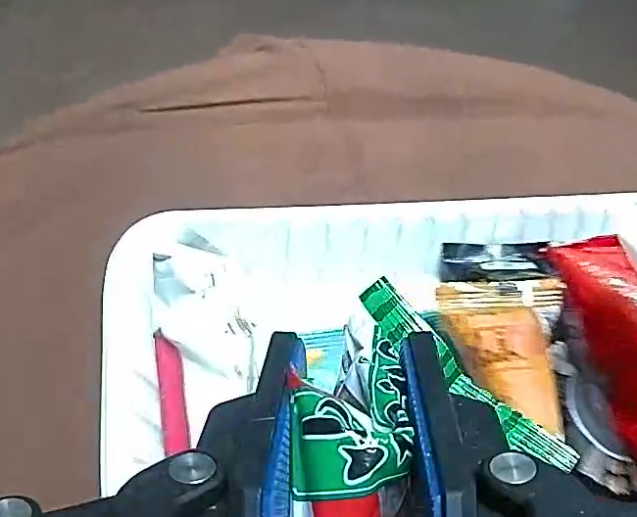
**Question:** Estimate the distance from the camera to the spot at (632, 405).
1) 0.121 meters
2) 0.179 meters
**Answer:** 2)

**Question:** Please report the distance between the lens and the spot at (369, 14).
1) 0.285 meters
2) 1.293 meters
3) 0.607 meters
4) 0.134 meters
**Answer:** 2)

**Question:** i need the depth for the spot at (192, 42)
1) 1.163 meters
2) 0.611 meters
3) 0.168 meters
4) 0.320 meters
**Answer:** 1)

